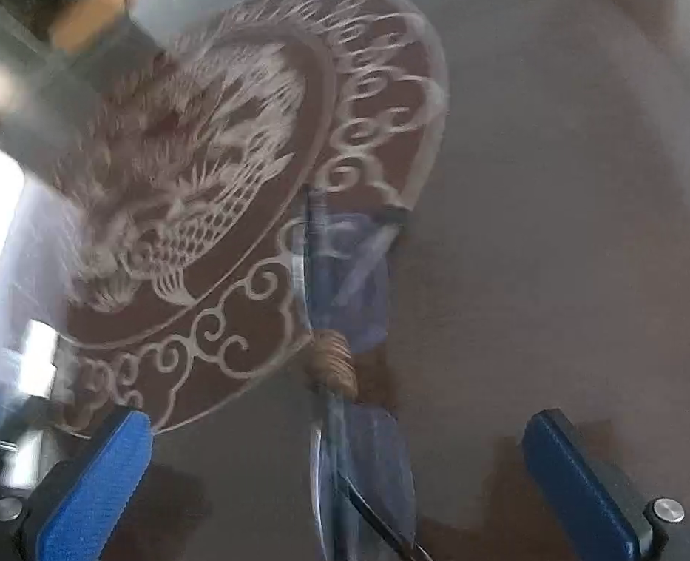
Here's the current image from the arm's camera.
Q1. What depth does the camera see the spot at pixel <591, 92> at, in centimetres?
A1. Around 14.6 centimetres

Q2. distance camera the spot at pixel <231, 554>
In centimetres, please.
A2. Around 13.5 centimetres

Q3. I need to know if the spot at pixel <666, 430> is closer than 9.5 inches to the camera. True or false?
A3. True

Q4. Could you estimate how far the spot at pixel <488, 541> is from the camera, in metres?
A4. Around 0.108 metres

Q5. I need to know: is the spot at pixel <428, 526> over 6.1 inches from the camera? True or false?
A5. False

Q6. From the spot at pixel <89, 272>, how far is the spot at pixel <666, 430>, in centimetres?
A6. Around 27.4 centimetres

